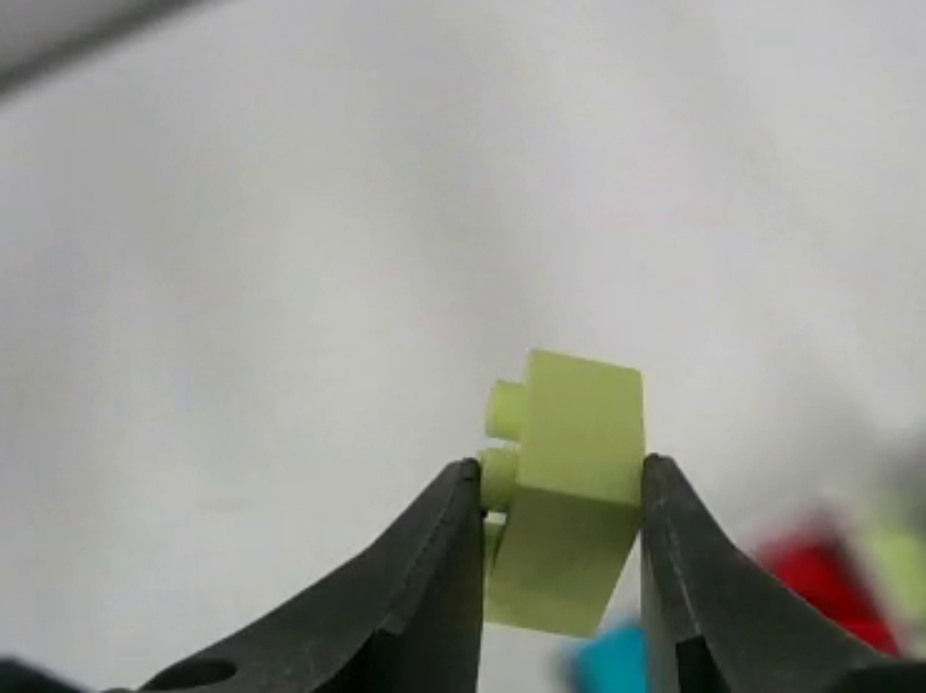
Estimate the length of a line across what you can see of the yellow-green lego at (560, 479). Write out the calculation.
Physical span ≈ 4.4 cm
Opposite edges: (550, 630), (569, 356)
Span in the image = √((569 − 550)² + (630 − 356)²) = 275 px
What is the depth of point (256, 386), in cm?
44.0
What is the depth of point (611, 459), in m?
0.149
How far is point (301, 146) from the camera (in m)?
0.484
